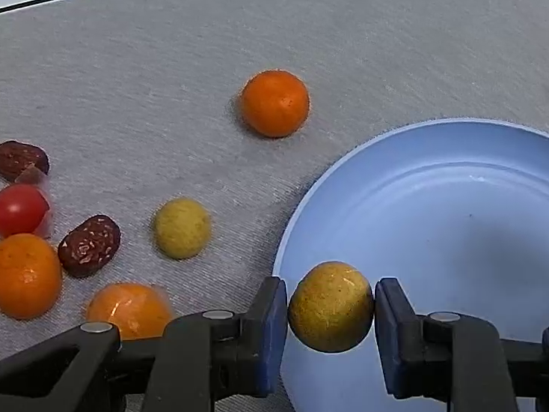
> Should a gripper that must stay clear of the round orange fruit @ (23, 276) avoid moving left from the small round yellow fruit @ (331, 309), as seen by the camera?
Yes
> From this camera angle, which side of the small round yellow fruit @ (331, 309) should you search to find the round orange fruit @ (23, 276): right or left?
Left
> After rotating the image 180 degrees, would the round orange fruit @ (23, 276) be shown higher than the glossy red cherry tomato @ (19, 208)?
Yes
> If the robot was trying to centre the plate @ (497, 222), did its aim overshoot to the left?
Yes
